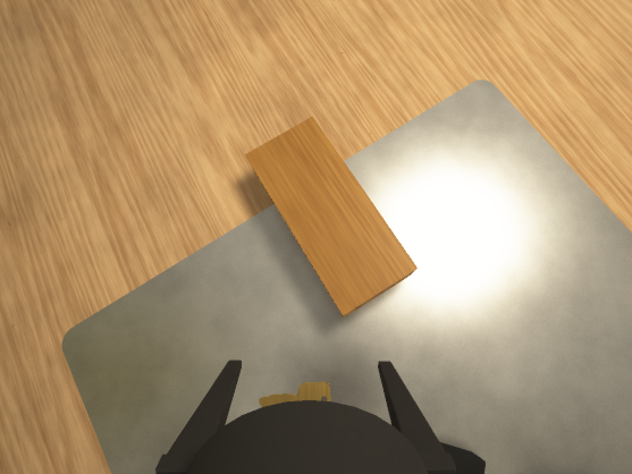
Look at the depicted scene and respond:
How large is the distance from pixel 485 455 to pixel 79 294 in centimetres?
29.5

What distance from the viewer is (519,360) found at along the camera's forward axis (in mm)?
241

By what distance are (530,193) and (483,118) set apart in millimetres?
68

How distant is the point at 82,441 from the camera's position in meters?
0.253

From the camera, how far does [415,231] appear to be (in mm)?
268

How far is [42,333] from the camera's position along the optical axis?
0.274 m

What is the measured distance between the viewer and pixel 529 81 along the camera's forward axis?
0.956 ft

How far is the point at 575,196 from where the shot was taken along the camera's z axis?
264mm

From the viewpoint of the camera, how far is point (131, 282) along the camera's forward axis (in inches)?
10.93

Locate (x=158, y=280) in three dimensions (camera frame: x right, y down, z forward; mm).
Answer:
(-114, 31, 276)

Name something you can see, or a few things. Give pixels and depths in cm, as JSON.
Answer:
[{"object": "plug", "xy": [466, 464], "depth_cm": 21.9}, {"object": "block", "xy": [330, 217], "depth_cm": 24.1}, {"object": "key", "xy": [303, 394], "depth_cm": 24.5}]

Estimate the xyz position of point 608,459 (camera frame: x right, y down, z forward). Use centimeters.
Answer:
(17.7, 13.5, 22.3)

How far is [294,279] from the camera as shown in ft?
0.877

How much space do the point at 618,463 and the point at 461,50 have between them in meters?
0.310
